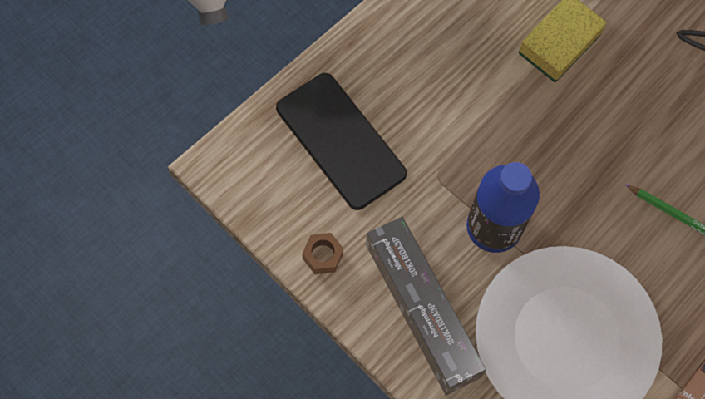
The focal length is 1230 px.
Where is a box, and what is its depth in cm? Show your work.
Position in the image: (424, 306)
Endpoints: (382, 225), (466, 384)
Size in pixels = √((466 - 382)² + (384 - 225)²) = 180 px
Actual size ≈ 18.7 cm
Depth = focal length · actual size / size in pixels = 1230 · 18.7 / 180 = 127.8 cm
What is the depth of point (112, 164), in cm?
224.5
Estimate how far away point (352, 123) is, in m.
1.373
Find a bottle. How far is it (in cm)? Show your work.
Position in the image: (502, 207)
Endpoints: (476, 193), (529, 220)
Size in pixels = √((529 - 476)² + (220 - 193)²) = 59 px
Actual size ≈ 5.9 cm
Depth = focal length · actual size / size in pixels = 1230 · 5.9 / 59 = 123.0 cm
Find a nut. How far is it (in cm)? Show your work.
Position in the image: (324, 241)
Endpoints: (322, 233), (322, 273)
Size in pixels = 273 - 233 = 40 px
Actual size ≈ 4.2 cm
Depth = focal length · actual size / size in pixels = 1230 · 4.2 / 40 = 129.2 cm
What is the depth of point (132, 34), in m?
2.337
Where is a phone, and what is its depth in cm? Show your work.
Position in the image: (341, 141)
Endpoints: (300, 87), (383, 194)
Size in pixels = √((383 - 300)² + (194 - 87)²) = 135 px
Actual size ≈ 15.7 cm
Depth = focal length · actual size / size in pixels = 1230 · 15.7 / 135 = 143.0 cm
